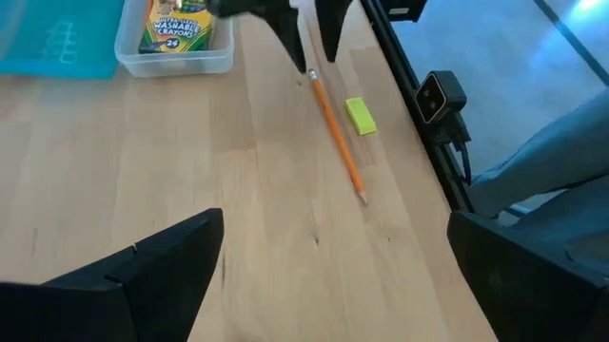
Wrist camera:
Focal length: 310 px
The TCP must translate sideways to align with the yellow-green crayon box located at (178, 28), by 16.4 centimetres left.
Moving straight along its axis, the tool tip reaches the level of the yellow-green crayon box after 30.3 centimetres.
For the jaws to point directly at the yellow-green crayon box, the camera frame direction is up.
Moving straight along its axis, the tool tip reaches the level of the orange pencil after 25.0 centimetres.
